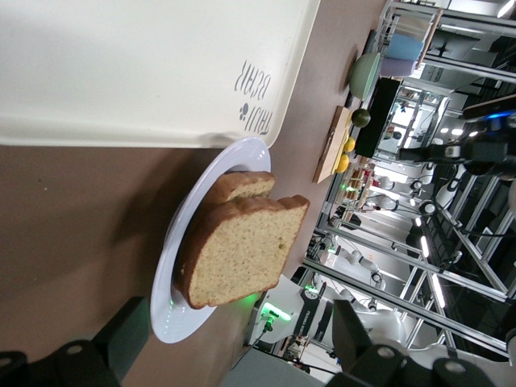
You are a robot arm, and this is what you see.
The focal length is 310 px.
Operator: How far is the plate at (174, 320) displaced vertically from the end effector's aim, in the end effector frame? No need to be exact.
Robot: 0.06 m down
Operator: How far must you still advance to be level with the plate at (174, 320)? No need to be exact.
Robot: 0.12 m
Operator: Align with the slice at (235, 254): left or right?
Robot: left
Operator: Tell me the distance from the viewpoint to the slice at (235, 254). No need to be exact.
Robot: 0.29 m
Operator: By how much, and which way, is the plate at (174, 320) off to the side of the gripper? No need to be exact.
Robot: 0.07 m to the left
